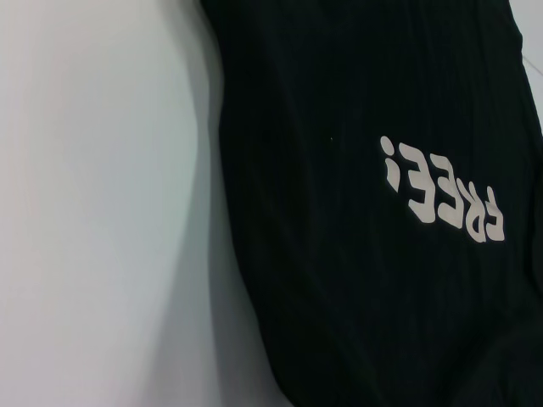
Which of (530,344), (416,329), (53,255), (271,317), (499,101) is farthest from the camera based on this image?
(499,101)

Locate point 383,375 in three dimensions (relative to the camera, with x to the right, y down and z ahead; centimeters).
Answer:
(5.7, 8.2, 25.2)

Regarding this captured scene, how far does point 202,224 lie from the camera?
8.02 inches

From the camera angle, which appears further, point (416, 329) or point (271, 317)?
point (416, 329)

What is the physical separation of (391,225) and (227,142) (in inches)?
4.74

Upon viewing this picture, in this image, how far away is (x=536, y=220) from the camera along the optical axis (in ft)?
1.518

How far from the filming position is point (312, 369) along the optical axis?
20.0cm

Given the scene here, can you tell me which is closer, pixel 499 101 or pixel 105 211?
pixel 105 211

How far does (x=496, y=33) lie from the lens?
532 mm

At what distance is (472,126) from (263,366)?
1.000 ft

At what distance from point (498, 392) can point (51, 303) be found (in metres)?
0.289

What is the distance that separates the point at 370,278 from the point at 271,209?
3.11 inches

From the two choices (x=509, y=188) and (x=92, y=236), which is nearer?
(x=92, y=236)

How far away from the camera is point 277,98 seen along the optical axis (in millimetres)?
219

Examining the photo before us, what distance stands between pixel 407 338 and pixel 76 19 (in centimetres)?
21.8

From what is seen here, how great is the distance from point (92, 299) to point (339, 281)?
0.390 feet

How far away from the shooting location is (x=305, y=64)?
255mm

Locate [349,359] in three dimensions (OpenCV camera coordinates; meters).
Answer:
(0.033, 0.060, 0.202)

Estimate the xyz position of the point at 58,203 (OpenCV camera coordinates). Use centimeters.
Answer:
(-6.5, -0.1, 16.5)

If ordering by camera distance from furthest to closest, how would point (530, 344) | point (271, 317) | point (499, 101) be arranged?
1. point (499, 101)
2. point (530, 344)
3. point (271, 317)

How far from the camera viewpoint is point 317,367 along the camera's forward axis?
0.200m

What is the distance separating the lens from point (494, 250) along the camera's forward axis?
0.389 m

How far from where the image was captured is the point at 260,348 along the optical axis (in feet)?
0.683
